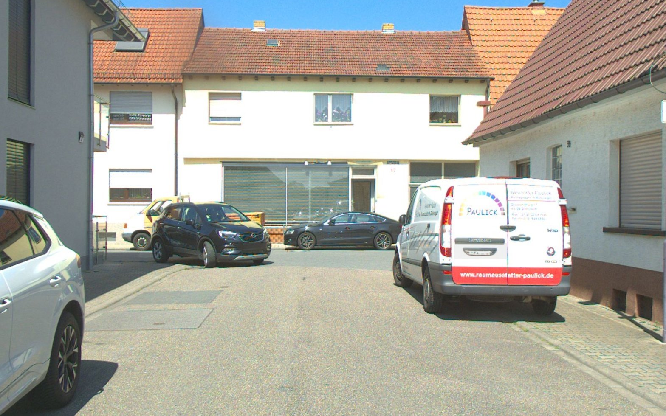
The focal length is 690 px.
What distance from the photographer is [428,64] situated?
28861 mm

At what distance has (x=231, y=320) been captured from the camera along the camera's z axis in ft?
29.8

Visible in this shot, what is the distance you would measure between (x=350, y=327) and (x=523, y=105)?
873cm

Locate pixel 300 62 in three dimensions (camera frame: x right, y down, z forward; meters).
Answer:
(-1.34, -5.83, 28.79)

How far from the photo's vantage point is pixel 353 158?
2785 centimetres

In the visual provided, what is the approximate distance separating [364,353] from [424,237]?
3.63 metres

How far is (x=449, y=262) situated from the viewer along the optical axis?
9.35m

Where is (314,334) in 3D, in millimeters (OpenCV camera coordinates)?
(-208, 1405, 7982)

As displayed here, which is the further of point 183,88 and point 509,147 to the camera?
point 183,88

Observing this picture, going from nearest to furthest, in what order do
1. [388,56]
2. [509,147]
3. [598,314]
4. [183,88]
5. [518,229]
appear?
[518,229]
[598,314]
[509,147]
[183,88]
[388,56]

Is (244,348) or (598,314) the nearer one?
(244,348)

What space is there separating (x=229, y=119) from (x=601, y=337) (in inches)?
862

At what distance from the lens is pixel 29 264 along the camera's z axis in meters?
4.68

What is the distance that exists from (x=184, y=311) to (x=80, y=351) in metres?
4.36

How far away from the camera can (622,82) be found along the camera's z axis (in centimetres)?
963

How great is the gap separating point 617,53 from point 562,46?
506cm

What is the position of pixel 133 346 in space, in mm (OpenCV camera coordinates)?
(-2224, 1466, 7608)

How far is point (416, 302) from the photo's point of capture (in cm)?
1096

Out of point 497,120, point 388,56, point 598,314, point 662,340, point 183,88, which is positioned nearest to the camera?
point 662,340

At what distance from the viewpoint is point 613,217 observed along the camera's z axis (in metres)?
10.7

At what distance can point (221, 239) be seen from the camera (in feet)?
57.3

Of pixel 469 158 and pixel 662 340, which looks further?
pixel 469 158

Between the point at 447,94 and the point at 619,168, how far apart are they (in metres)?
17.8
